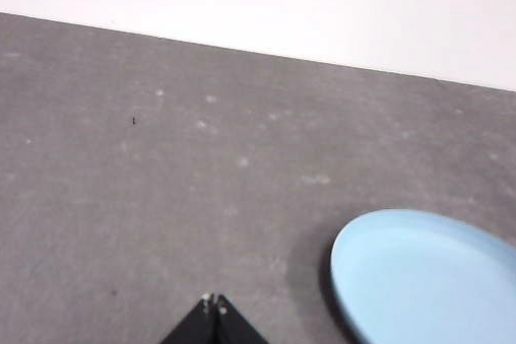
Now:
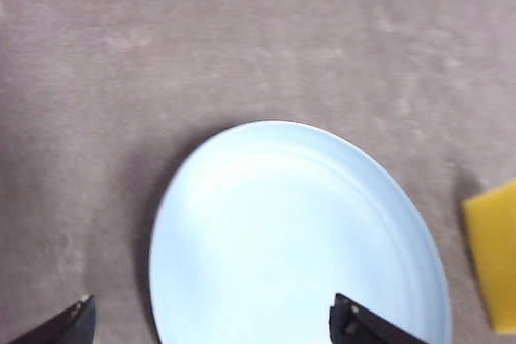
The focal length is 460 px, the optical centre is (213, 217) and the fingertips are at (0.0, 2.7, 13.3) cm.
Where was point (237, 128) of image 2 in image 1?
[389, 211]
